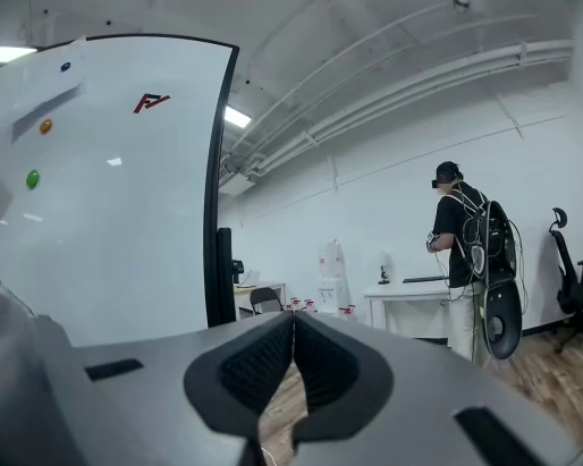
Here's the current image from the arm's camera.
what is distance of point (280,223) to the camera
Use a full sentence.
The camera sees point (280,223) at a depth of 3.26 metres.
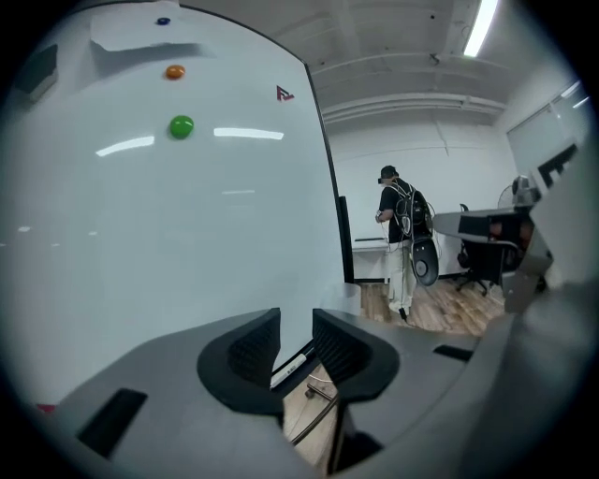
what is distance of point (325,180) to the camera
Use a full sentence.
The camera sees point (325,180) at a depth of 0.34 metres.
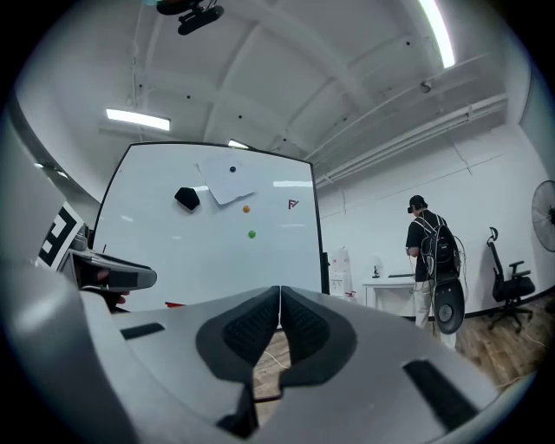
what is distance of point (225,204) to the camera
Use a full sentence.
The camera sees point (225,204) at a depth of 0.57 metres.
